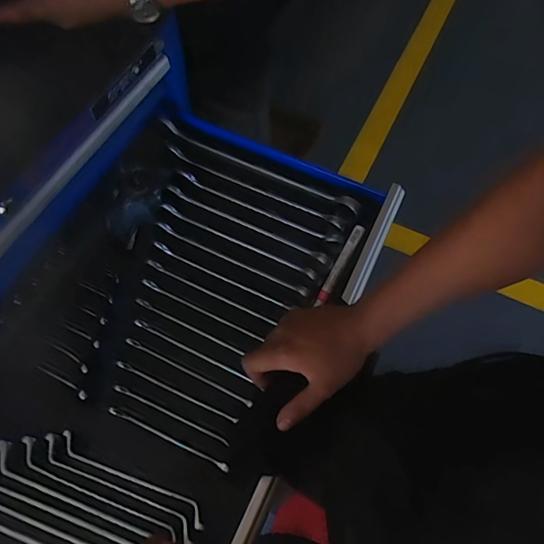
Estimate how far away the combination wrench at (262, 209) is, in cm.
61.9
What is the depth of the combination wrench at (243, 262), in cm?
58.2
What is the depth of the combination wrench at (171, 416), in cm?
49.0
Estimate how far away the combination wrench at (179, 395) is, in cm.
50.2
